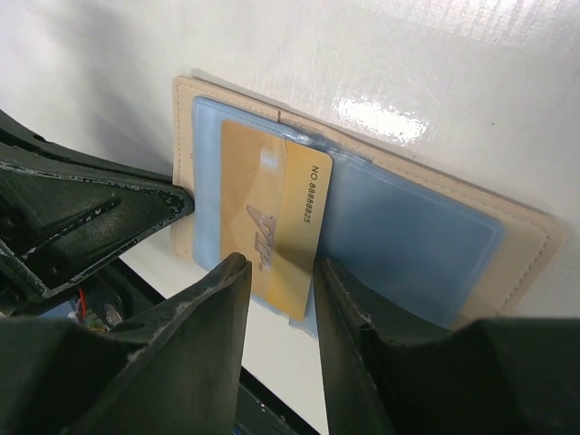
Which side edge, right or left, could the card holder at (446, 248) reach with the shorter sideways trip?
right
If the card holder at (446, 248) were pushed directly toward the centre of the photo, which way would it move in the image, left or right?
left
